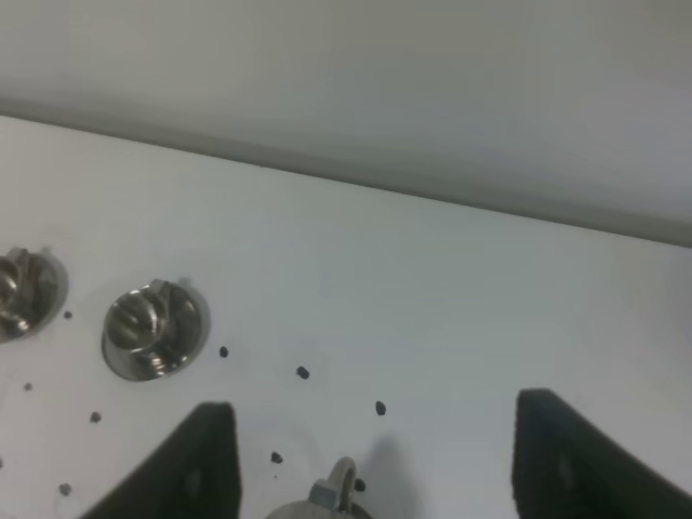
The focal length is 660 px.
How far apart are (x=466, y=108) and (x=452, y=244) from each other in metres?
0.121

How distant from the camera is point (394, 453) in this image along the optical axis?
0.521 meters

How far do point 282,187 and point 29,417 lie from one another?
12.17 inches

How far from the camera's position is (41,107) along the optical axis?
77.1 cm

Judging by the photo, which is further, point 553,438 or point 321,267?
point 321,267

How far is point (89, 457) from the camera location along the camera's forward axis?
56.1cm

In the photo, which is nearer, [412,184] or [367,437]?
[367,437]

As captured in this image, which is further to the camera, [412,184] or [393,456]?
[412,184]

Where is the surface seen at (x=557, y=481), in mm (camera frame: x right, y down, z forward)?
(31, 33, 99)

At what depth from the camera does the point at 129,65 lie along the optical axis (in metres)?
0.638

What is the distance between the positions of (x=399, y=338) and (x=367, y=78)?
222 millimetres

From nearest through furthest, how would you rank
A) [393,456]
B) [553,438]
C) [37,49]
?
[553,438] < [393,456] < [37,49]

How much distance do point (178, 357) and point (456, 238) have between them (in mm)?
270

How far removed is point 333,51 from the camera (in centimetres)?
53.4

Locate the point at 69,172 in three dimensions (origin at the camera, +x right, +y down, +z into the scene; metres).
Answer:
(-0.295, -0.095, 0.703)

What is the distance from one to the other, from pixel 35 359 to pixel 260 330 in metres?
0.212

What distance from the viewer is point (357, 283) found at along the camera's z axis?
23.36 inches

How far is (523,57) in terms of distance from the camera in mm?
482

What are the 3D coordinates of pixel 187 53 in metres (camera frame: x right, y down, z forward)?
(-0.144, -0.187, 0.594)

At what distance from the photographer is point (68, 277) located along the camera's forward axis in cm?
64.5

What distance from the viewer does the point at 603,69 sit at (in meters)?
0.471

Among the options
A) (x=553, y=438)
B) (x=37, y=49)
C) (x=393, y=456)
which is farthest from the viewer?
(x=37, y=49)

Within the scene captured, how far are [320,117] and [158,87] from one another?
0.170 metres
